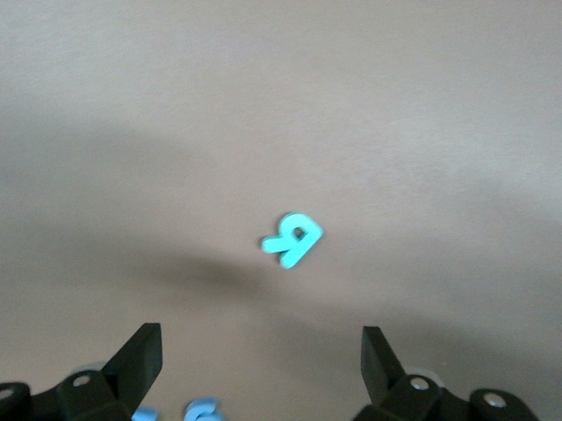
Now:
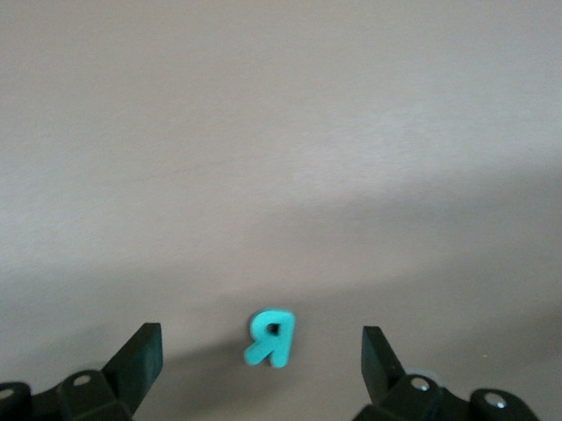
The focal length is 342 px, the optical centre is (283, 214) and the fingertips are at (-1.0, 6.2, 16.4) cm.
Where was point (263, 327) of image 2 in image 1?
[290, 227]
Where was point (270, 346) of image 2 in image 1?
[290, 245]
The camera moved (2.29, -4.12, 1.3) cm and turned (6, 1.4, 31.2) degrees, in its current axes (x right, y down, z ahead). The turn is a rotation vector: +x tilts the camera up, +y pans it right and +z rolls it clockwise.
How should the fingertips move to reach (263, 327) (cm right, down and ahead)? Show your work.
Same point in image 1: (290, 227)
Lens distortion: small
With the camera's turn undone = (290, 227) rotated by (-6, -1.4, -31.2) degrees = (297, 258)
Disparity in y = 258 - 327 = -69 px
Pixels from centre = 258 - 214 = 44 px
Depth = (focal length * move down - pixels from centre * move ahead) / disparity = (342 * (-4.12) - 44 * 1.3) / (-69) = (-1409.04 - 57.2) / (-69) = -1466.24 / (-69) = 21.2 cm
Right of the camera = (x - centre x) * depth / focal length = (263 - 283) * 21.2 / 342 = -1.2 cm
Down from the camera = (y - centre y) * depth / focal length = (327 - 214) * 21.2 / 342 = 7.0 cm
Offset = (right, down, depth) - fingertips = (-1.2, 7.0, 21.2) - (-1.0, 6.2, 16.4) = (-0.2, 0.8, 4.8) cm
Would the fingertips close on that exact spot? no
